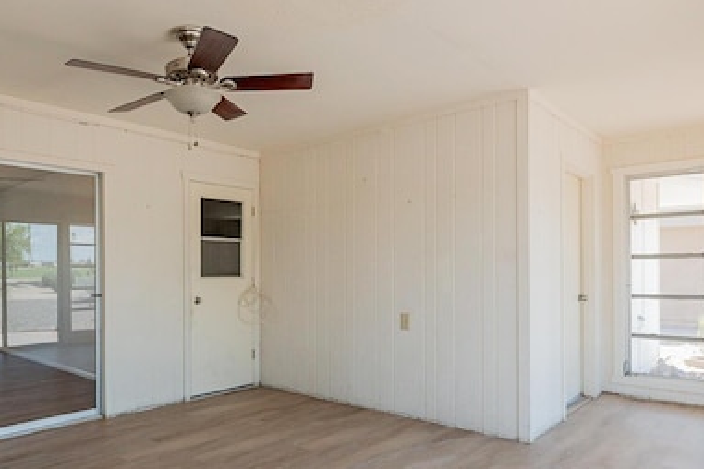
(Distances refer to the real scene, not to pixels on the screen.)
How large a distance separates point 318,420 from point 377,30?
3.09 meters

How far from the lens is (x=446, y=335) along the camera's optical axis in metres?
4.48

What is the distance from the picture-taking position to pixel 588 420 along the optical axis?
4.76m

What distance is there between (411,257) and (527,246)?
96 centimetres

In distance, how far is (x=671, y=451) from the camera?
404 centimetres

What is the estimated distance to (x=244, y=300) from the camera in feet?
18.4

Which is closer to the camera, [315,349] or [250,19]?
[250,19]

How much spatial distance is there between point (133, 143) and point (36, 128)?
87cm

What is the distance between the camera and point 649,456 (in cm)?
390

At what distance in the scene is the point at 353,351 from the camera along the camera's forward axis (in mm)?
5038

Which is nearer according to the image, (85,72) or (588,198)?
(85,72)

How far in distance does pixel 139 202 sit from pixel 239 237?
4.29 ft

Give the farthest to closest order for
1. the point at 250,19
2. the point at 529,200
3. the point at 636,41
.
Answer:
the point at 529,200, the point at 636,41, the point at 250,19

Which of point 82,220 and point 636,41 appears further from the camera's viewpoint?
point 82,220

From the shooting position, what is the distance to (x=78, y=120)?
4.16 meters

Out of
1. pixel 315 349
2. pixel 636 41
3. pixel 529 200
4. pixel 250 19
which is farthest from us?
pixel 315 349

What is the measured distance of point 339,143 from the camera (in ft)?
17.3

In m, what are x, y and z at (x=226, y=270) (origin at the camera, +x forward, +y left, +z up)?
(5.50, 1.36, -0.39)

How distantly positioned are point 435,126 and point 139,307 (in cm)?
301

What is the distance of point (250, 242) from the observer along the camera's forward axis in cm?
574

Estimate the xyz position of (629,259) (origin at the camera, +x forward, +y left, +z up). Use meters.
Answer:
(5.80, -2.67, -0.28)

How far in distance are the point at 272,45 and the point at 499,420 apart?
314 centimetres

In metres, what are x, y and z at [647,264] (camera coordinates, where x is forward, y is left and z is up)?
(5.77, -2.83, -0.33)
